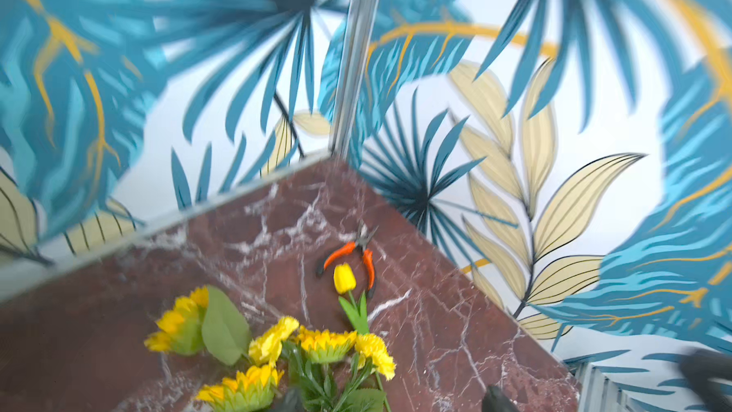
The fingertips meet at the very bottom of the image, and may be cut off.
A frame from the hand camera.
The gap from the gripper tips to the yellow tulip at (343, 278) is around 0.379m.
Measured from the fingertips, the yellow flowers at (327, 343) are 0.301m away.
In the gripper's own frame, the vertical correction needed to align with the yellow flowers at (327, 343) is 0.196m down.
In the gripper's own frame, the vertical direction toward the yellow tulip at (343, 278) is down.
